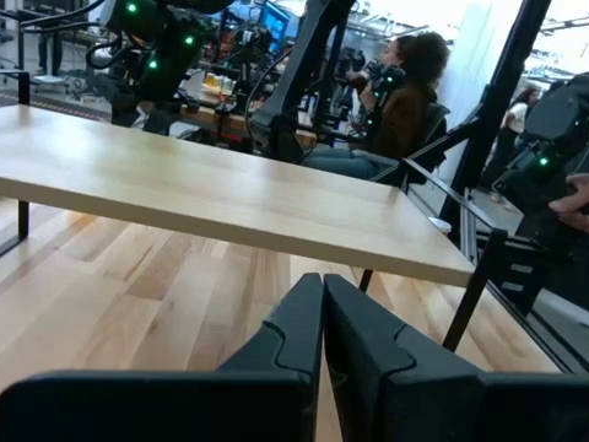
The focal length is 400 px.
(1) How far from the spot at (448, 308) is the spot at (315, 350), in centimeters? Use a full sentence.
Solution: Taking depth into account, the spot at (315, 350) and the spot at (448, 308) are 49.1 centimeters apart.
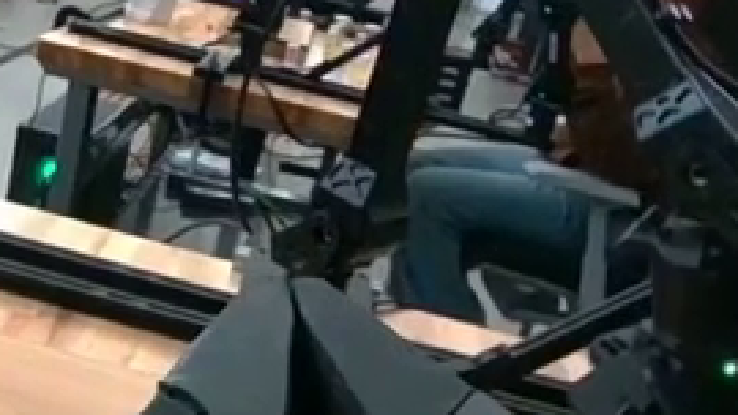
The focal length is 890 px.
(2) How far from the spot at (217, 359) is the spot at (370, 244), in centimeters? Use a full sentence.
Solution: Taking depth into account, the spot at (370, 244) and the spot at (217, 359) are 64.8 centimeters apart.
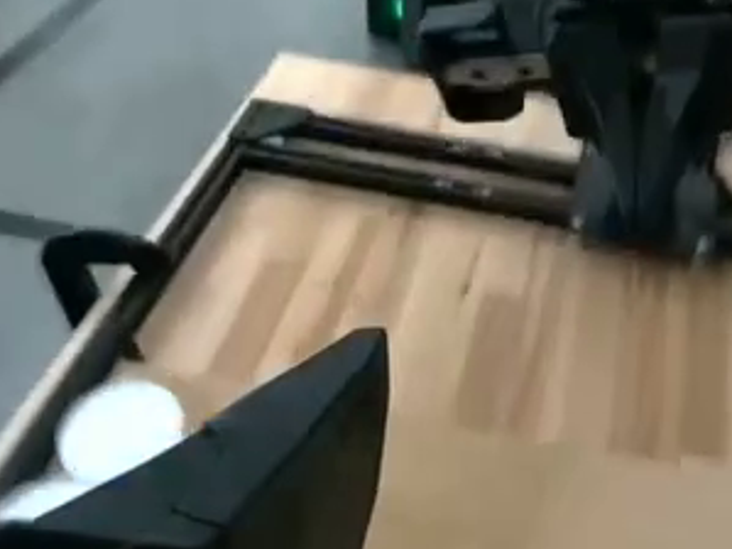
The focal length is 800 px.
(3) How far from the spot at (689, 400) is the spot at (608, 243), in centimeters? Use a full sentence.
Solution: Taking depth into account, the spot at (608, 243) and the spot at (689, 400) are 16.5 centimeters apart.
